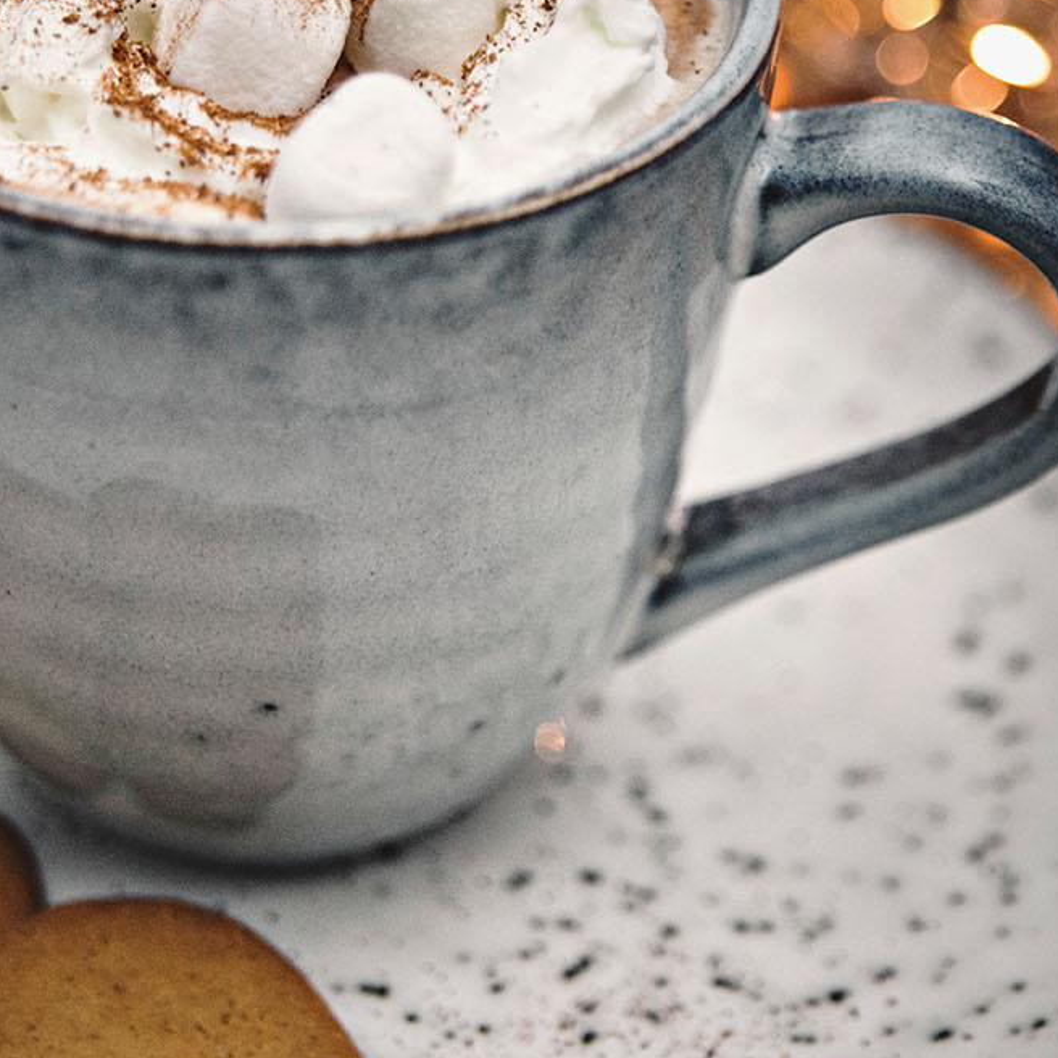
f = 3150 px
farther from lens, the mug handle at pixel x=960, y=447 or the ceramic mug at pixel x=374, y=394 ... the mug handle
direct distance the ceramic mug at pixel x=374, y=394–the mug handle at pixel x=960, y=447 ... 64 millimeters
